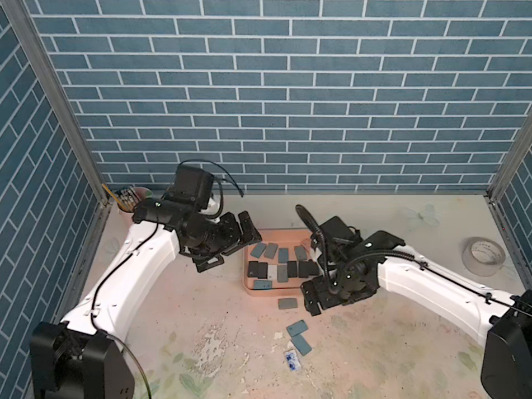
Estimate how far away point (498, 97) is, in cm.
103.7
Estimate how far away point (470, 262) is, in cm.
105.3
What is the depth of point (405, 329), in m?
0.963
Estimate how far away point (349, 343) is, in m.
0.938
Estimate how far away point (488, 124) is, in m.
1.093
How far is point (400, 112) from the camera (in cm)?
106.2
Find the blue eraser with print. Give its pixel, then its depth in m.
(296, 329), 0.955 m
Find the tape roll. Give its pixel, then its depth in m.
(485, 250), 1.106 m
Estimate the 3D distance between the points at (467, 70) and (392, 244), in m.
0.584
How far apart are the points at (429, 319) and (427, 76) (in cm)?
58.0
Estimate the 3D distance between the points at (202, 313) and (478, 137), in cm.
86.9
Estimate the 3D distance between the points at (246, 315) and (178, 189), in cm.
42.3
